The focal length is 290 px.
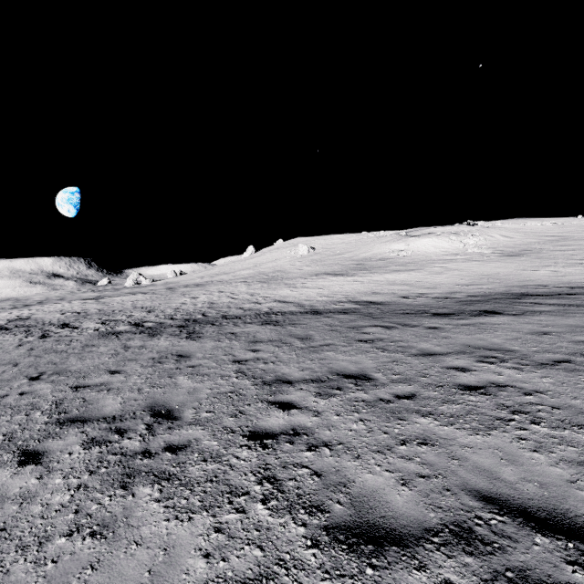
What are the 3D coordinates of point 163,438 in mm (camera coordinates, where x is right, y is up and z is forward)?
(-2123, -2426, 4836)

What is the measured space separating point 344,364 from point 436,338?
3673mm

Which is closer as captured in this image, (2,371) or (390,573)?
(390,573)

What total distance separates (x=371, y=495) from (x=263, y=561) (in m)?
1.34

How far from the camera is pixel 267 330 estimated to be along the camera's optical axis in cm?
1249

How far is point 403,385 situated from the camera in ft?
19.9

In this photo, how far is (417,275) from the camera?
27719mm

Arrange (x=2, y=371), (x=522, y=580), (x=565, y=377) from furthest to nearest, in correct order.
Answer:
(x=2, y=371)
(x=565, y=377)
(x=522, y=580)

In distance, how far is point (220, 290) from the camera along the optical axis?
31938mm

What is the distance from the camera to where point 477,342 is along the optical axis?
27.8 ft

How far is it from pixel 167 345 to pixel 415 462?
32.7 feet

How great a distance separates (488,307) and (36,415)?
53.0 ft

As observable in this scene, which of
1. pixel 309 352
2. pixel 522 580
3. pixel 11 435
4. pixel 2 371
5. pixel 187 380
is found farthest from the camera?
pixel 2 371

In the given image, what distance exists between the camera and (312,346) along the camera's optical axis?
955 cm

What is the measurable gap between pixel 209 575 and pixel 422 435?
10.5ft

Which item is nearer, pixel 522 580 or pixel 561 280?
pixel 522 580

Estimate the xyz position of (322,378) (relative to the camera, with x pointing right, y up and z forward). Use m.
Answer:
(0.71, -2.01, 6.82)

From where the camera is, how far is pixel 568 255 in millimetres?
29656

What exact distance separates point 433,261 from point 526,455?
33806 millimetres

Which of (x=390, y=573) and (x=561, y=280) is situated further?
(x=561, y=280)

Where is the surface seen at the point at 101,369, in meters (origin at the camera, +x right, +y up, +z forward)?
(-5.86, -2.37, 8.99)

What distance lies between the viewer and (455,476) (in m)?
3.48

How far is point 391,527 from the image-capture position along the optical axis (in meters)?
2.89
